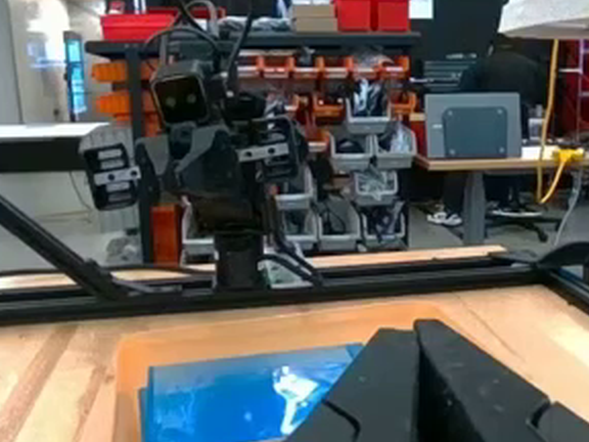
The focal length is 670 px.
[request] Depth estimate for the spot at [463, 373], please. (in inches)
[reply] I'd say 3.3 inches.
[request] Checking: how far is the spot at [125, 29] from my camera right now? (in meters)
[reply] Somewhere near 2.629 meters.
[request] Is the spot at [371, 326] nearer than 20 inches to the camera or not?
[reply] nope
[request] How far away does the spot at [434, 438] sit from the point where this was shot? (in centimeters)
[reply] 8.7 centimeters or so.
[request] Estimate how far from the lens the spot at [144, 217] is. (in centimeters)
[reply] The camera is 255.5 centimeters from the spot at [144, 217].
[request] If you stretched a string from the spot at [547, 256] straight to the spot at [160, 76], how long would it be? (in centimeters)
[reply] It comes to 48.6 centimeters.
